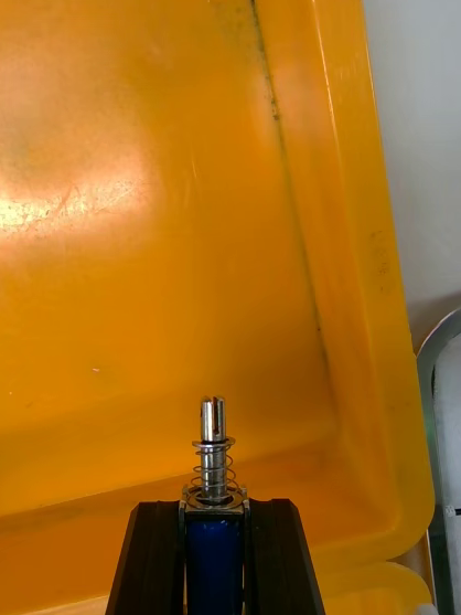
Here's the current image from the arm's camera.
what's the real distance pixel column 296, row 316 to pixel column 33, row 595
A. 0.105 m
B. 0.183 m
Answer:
B. 0.183 m
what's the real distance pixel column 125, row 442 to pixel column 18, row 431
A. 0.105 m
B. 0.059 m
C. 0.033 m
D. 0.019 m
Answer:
B. 0.059 m
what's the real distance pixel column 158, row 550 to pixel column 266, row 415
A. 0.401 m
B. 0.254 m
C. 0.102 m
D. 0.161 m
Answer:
D. 0.161 m
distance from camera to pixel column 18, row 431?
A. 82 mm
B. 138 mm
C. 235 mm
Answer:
C. 235 mm
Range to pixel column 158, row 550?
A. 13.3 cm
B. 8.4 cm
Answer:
B. 8.4 cm
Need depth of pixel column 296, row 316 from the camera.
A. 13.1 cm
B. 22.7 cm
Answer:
B. 22.7 cm
